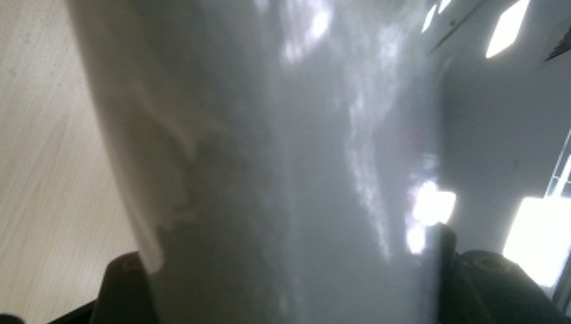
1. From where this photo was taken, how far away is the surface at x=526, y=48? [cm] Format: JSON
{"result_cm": 306.4}
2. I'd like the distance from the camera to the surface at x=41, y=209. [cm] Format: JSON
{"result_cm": 25.6}
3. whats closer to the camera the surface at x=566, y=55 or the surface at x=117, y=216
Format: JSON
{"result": "surface at x=117, y=216"}
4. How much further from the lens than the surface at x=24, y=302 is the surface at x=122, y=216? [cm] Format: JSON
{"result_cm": 13.7}
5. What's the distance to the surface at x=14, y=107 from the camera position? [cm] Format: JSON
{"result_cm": 20.2}
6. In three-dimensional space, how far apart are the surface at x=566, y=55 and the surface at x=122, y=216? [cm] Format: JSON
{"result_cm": 347.8}
